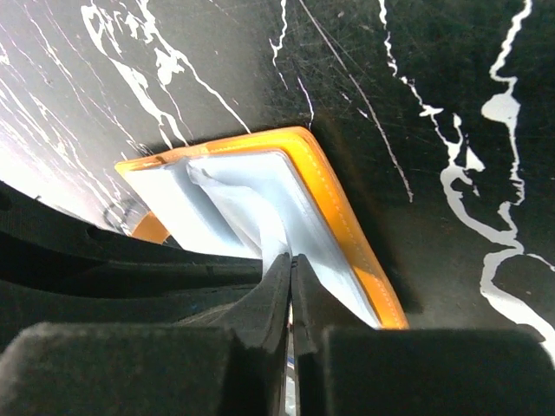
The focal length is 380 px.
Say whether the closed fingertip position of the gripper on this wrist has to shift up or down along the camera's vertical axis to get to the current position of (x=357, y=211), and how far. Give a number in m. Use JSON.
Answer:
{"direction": "up", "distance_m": 0.020}

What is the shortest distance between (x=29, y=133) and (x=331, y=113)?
341 millimetres

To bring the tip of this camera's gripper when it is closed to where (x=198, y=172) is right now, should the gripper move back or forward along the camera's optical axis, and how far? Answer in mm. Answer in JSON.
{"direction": "forward", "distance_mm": 20}

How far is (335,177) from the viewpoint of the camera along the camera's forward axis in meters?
0.121

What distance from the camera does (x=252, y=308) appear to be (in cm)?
8.9

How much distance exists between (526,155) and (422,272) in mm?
62

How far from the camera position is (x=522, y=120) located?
7.4cm

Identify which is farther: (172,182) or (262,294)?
(172,182)

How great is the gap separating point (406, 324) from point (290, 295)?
0.255ft

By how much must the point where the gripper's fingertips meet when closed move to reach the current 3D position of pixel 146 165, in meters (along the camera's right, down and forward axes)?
(-0.075, -0.043, 0.055)

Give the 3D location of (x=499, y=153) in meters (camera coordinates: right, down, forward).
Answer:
(0.050, -0.012, 0.081)

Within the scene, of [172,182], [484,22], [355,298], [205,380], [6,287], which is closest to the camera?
[205,380]

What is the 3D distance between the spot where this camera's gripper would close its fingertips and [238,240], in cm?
4.6

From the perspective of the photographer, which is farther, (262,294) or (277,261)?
(277,261)

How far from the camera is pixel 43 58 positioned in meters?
0.205

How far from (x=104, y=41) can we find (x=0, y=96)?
23.1cm

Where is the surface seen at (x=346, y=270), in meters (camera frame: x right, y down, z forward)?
(0.027, 0.024, 0.144)

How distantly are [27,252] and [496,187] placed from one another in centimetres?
13.2

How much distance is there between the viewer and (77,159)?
30.7cm

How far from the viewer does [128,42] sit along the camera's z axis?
144 mm

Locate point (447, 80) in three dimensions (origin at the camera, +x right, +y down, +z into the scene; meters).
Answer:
(0.036, -0.027, 0.078)

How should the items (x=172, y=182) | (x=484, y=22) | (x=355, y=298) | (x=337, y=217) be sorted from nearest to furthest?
1. (x=484, y=22)
2. (x=337, y=217)
3. (x=355, y=298)
4. (x=172, y=182)

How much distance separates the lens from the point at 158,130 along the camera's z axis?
0.180m

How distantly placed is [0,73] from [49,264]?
22.4 centimetres

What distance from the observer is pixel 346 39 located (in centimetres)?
8.6

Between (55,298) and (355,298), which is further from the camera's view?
(355,298)

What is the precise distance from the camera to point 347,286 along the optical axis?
151mm
